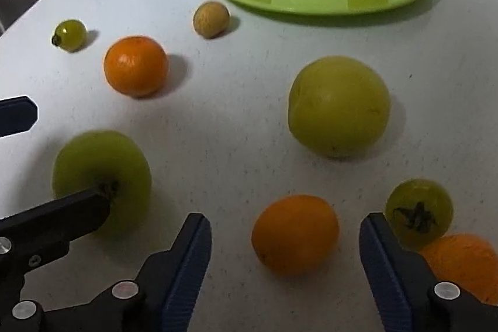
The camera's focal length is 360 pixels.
Q: check: width of the small orange fruit located at (x=294, y=234) < 6.8 centimeters?
A: yes
Q: Could you estimate how far the green tomato located at (x=418, y=211) is from the camera?
A: 13.7 centimeters
Q: Compute the depth of the small orange fruit located at (x=294, y=234) in camera coordinates.
A: 13.3 centimeters
